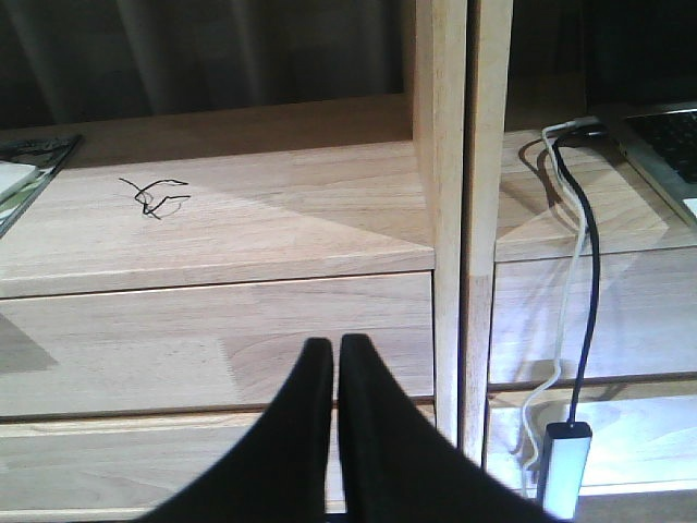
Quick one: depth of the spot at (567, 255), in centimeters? 37.9 centimeters or so.
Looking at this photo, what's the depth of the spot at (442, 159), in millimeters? Depth: 328 millimeters.
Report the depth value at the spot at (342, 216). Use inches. It's roughly 16.4 inches from the lens.
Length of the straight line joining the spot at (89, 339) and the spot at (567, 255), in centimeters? Around 36.5 centimeters, point to point.
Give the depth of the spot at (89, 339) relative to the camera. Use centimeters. 42.6 centimeters.
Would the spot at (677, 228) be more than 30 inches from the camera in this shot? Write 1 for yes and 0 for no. 0
